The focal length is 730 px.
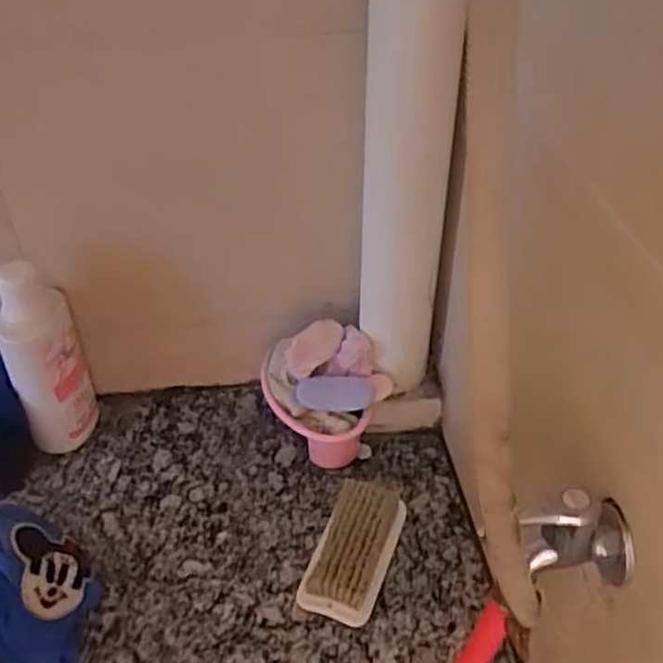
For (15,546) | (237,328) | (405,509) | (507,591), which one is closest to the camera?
(507,591)

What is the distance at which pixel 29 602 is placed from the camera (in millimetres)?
585

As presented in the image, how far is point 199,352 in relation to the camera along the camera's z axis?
812mm

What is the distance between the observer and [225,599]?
659 mm

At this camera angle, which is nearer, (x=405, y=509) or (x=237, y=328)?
(x=405, y=509)

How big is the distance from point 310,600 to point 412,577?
10.0 centimetres

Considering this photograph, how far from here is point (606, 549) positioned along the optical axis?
1.393ft

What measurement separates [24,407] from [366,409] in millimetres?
338

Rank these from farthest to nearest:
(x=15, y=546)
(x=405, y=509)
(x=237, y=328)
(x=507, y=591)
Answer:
1. (x=237, y=328)
2. (x=405, y=509)
3. (x=15, y=546)
4. (x=507, y=591)

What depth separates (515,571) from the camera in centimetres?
38.7

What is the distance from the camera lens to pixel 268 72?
2.103 feet

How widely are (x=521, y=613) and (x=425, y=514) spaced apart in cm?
32.3

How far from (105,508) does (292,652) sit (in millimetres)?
239

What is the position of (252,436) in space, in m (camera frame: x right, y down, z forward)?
(-0.086, 0.115, 0.803)

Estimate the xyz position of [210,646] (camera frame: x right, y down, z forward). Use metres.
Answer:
(-0.103, 0.268, 0.625)

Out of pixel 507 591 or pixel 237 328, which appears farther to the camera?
pixel 237 328

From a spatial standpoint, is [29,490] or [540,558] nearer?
[540,558]

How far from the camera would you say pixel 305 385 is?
74.6 cm

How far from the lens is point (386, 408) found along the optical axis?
0.789 metres

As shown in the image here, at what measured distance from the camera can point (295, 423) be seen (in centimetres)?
73.5

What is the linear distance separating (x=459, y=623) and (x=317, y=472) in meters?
0.208

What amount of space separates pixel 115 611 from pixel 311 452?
244mm

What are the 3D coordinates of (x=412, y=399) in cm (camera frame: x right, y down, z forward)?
(8.7, 7.2, 78.3)
